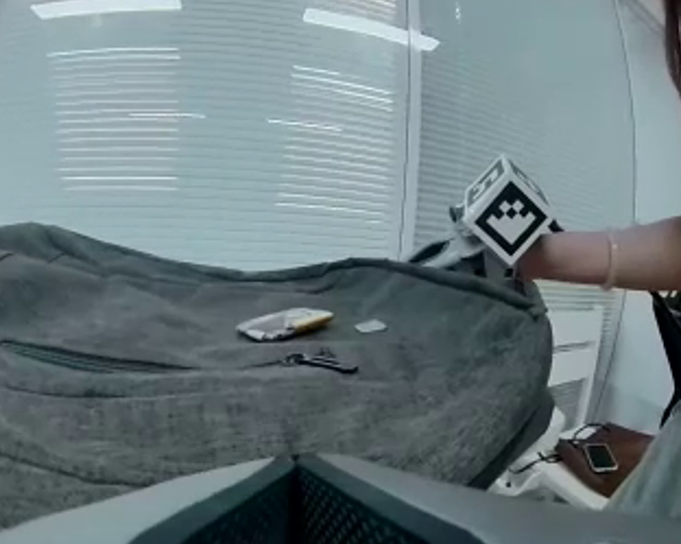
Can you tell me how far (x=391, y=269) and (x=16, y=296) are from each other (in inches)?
12.55

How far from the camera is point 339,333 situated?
25.3 centimetres

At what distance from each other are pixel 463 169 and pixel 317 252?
1.558 feet

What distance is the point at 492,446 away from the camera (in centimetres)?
11.7

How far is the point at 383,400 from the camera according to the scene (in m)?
0.137

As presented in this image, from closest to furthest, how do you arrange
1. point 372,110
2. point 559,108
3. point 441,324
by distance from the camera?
1. point 441,324
2. point 372,110
3. point 559,108

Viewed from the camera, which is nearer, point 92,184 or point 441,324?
point 441,324

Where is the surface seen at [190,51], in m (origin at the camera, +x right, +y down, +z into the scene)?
(-0.329, -0.519, 0.639)

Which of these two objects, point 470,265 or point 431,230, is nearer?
point 470,265

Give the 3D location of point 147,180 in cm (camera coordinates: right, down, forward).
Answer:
(-42.2, -21.1, 64.4)

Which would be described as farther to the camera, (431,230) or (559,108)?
(559,108)

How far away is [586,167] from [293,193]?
1088 mm

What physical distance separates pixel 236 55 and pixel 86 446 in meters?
0.837

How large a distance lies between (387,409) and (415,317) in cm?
14.3

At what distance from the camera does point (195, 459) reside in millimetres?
88

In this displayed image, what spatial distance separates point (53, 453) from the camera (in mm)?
66

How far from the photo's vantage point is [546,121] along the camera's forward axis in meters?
0.987

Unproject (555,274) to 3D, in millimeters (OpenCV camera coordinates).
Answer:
(240, 0, 342)

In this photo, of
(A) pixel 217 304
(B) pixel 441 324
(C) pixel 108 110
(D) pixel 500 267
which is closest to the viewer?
(B) pixel 441 324

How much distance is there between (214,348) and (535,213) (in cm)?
29.7

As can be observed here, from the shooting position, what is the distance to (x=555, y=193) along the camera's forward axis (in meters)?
1.026

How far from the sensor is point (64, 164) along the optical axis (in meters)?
0.574

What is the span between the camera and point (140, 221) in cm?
64.9
